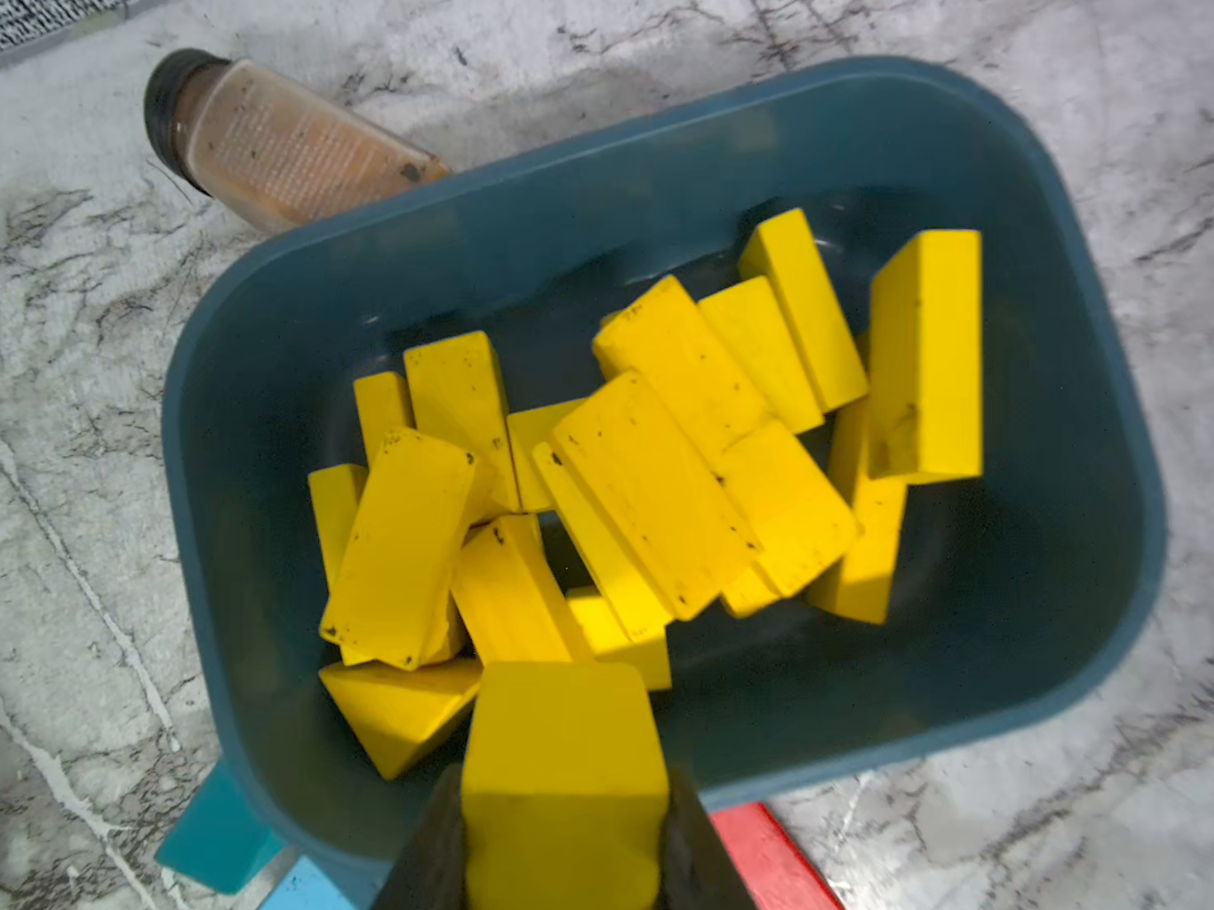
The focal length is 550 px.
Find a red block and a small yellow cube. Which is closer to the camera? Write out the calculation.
Red block: pixel (795, 900), depth ≈ 17.3 cm
Small yellow cube: pixel (564, 766), depth ≈ 7.7 cm
Compare the depths: 7.7 < 17.3
Closer: small yellow cube
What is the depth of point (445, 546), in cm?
14.4
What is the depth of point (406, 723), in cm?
16.4
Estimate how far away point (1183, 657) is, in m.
0.183
